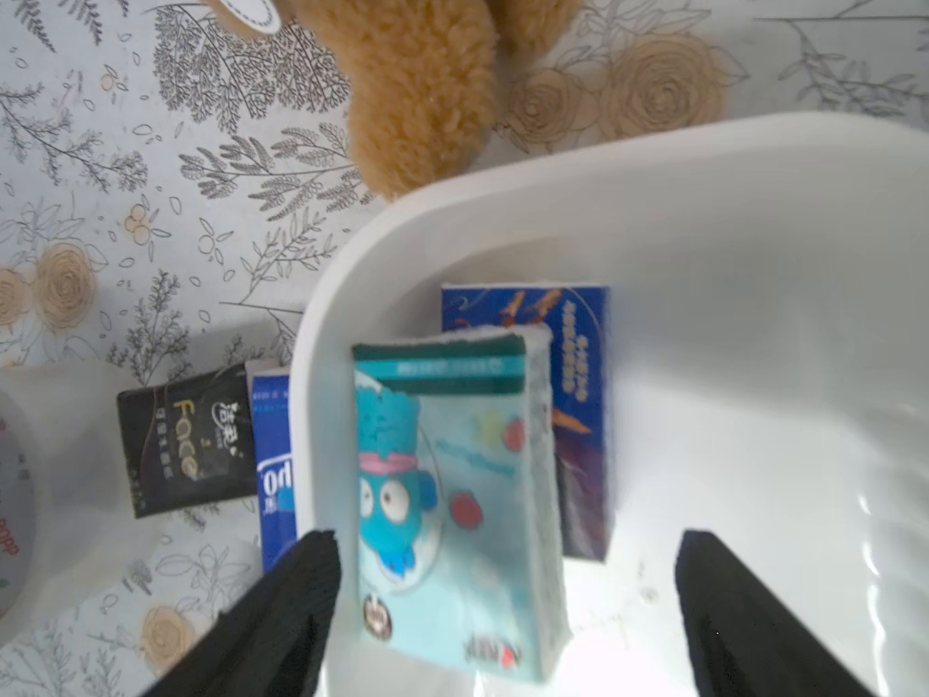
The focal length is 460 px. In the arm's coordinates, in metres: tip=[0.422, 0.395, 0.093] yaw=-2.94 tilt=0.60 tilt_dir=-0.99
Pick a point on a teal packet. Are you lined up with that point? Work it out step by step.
Teal packet: at (461, 566)
Spot straight below the gripper: (521, 536)
Gap right in the picture ≈ -0.014 m
Gap up in the picture ≈ -0.007 m
Picture right, in the arm's axes = (cos(yaw), sin(yaw)) = (cos(-2.94), sin(-2.94)) = (-0.980, -0.200)
Picture up, in the arm's axes = (-sin(yaw), cos(yaw)) = (0.200, -0.980)
Move = gap right · picture right + gap up · picture up = -0.014 · (-0.980, -0.200) + (-0.007) · (0.200, -0.980) = (0.012, 0.010) m
Goal = tip + move = (0.422, 0.395) + (0.012, 0.010) = (0.434, 0.405) m
Distance to move = √(0.012² + 0.010²) = 0.016 m
Lined up (within 0.02 m)? 0.016 < 0.02, so yes
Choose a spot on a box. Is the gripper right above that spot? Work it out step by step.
Box: at (571, 308)
Spot straight below the gripper: (521, 536)
Gap right in the picture ≈ 0.008 m
Gap up in the picture ≈ 0.050 m
Picture right, in the arm's axes = (cos(yaw), sin(yaw)) = (cos(-2.94), sin(-2.94)) = (-0.980, -0.200)
Picture up, in the arm's axes = (-sin(yaw), cos(yaw)) = (0.200, -0.980)
Move = gap right · picture right + gap up · picture up = 0.008 · (-0.980, -0.200) + 0.050 · (0.200, -0.980) = (0.002, -0.051) m
Goal = tip + move = (0.422, 0.395) + (0.002, -0.051) = (0.424, 0.344) m
Distance to move = √(0.002² + (-0.051)²) = 0.051 m
Lined up (within 0.02 m)? 0.051 ≥ 0.02, so no
